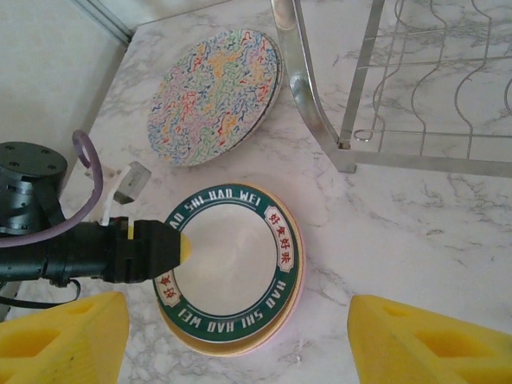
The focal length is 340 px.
In this shot, the vertical image direction of the green-rimmed plate seen at (x=237, y=280) with respect to the dish rack seen at (x=429, y=107) is down.
The photo shows the green-rimmed plate seen at (x=237, y=280), relative to the dish rack seen at (x=429, y=107), on the left.
